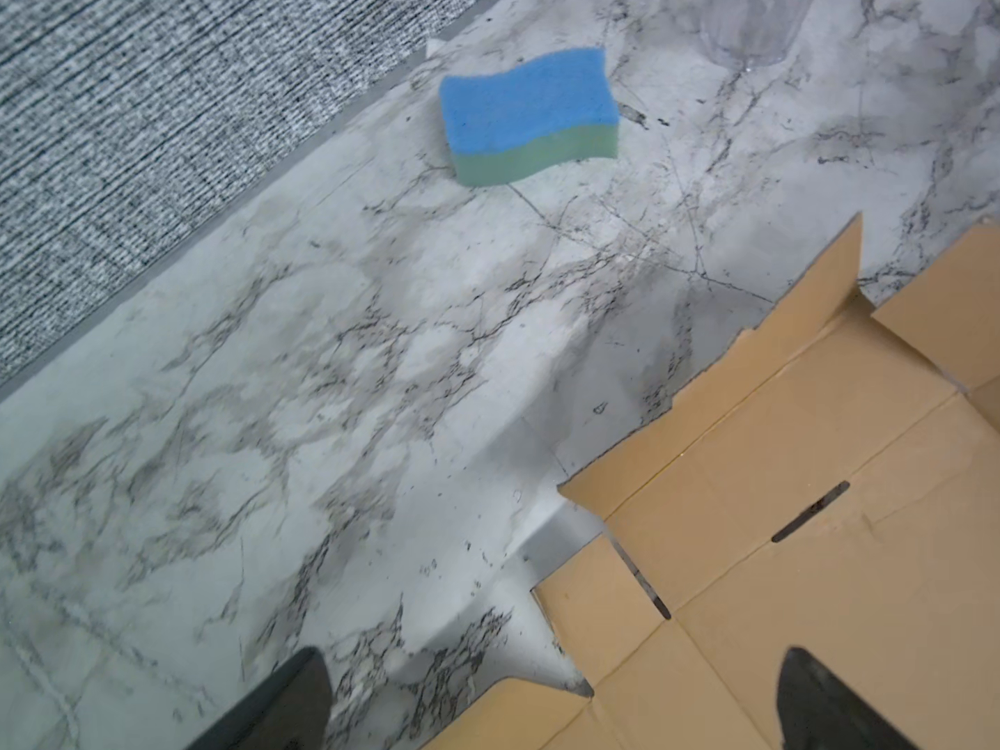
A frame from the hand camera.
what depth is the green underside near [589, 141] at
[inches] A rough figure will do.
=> 12 in
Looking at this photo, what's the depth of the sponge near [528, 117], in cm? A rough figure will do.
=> 29 cm
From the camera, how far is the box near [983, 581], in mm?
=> 191 mm
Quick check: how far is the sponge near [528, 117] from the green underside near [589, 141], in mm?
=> 41 mm
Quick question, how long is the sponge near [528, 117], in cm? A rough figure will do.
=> 11 cm
